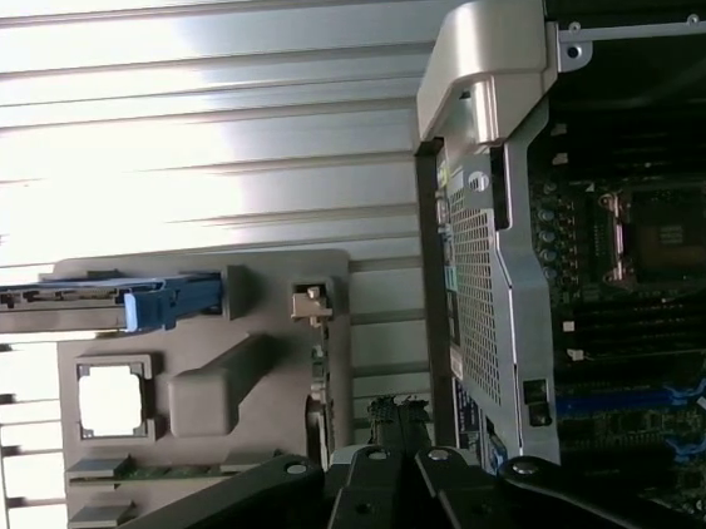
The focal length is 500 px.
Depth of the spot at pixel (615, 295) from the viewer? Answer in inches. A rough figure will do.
Roughly 14 inches
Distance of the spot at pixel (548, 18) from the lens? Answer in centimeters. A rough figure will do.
Roughly 20 centimeters
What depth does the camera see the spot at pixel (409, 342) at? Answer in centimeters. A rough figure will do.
Roughly 37 centimeters
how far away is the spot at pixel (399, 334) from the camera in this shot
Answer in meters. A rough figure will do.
Roughly 0.37 meters
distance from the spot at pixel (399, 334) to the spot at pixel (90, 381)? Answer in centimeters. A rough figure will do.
Roughly 23 centimeters
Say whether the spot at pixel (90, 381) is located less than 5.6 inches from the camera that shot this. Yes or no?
No
